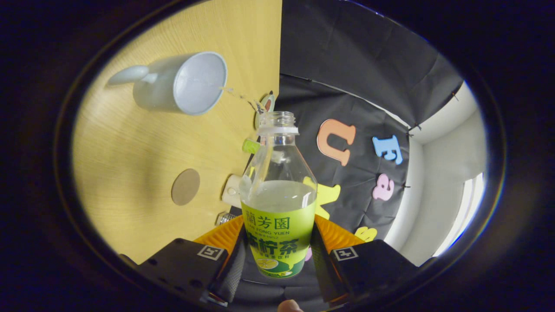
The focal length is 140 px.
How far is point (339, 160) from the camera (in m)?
0.863
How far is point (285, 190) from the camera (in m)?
0.091
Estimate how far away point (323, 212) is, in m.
0.822
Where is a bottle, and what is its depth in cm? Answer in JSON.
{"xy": [278, 183], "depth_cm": 9.2}
